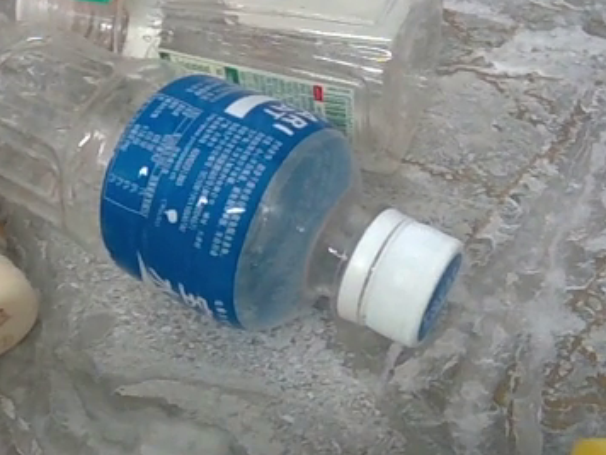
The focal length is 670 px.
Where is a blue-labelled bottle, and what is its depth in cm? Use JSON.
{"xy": [218, 191], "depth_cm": 16.2}
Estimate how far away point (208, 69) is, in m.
0.224
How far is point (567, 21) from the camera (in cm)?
27.1
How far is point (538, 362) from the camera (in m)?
0.184
